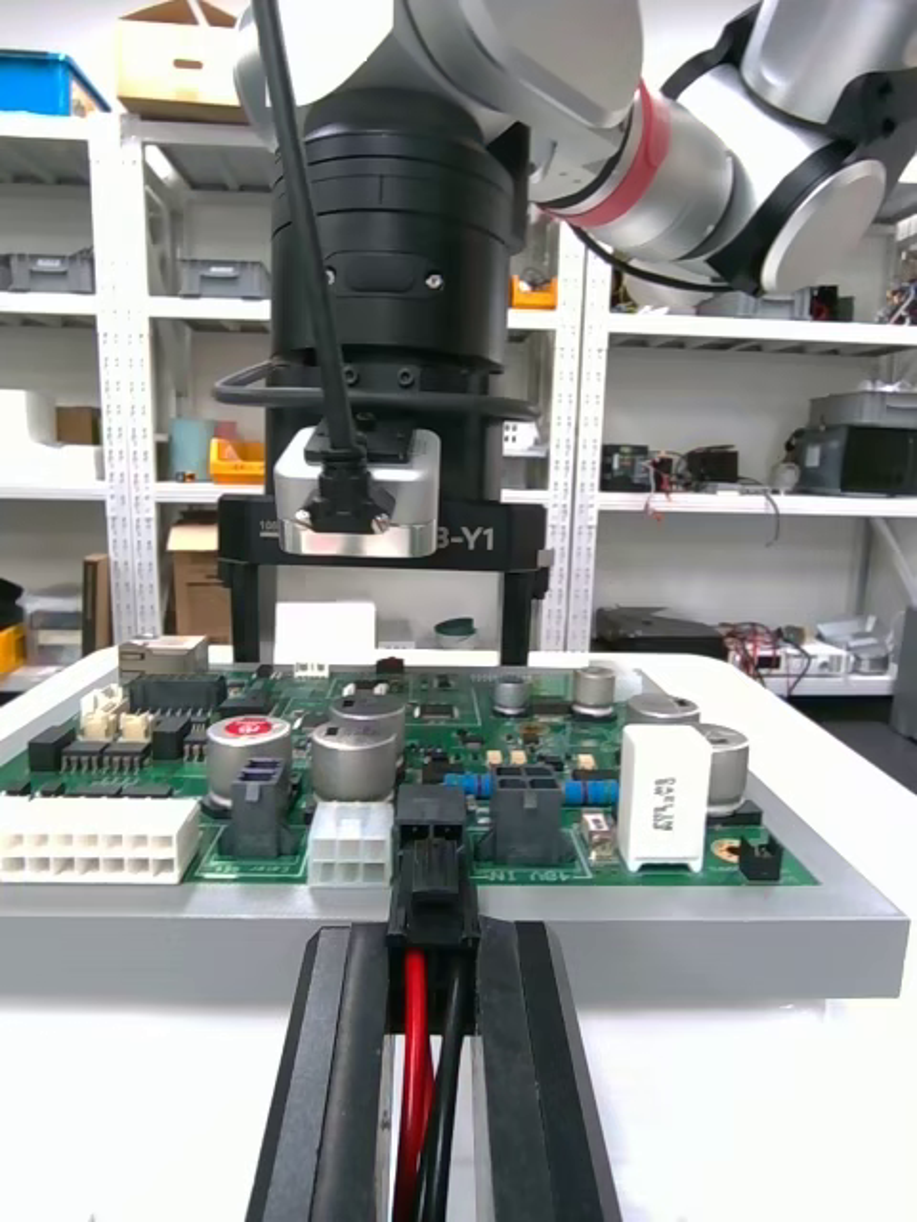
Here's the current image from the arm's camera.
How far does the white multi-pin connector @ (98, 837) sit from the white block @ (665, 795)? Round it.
0.11 m
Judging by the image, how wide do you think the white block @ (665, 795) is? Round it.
0.02 m
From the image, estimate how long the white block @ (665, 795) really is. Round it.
0.03 m
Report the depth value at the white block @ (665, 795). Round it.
0.15 m
